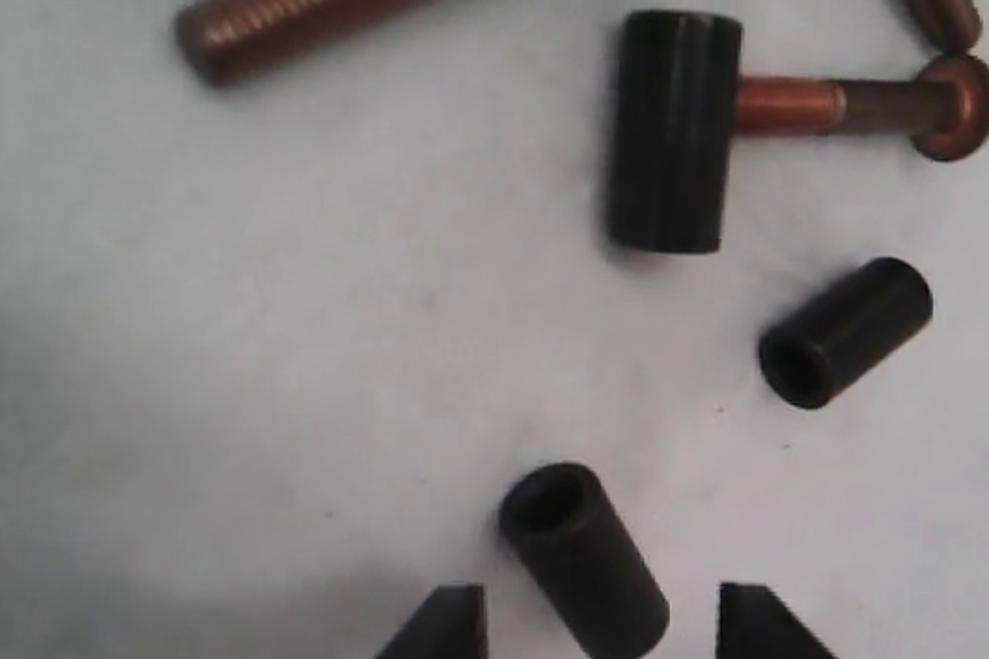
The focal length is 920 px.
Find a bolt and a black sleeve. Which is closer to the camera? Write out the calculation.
Bolt: at (872, 103), depth ≈ 17.0 cm
Black sleeve: at (585, 562), depth ≈ 14.9 cm
Depths: 14.9 < 17.0
Closer to the camera: black sleeve
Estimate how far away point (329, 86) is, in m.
0.118
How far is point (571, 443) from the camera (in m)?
0.159
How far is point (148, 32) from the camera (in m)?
0.104
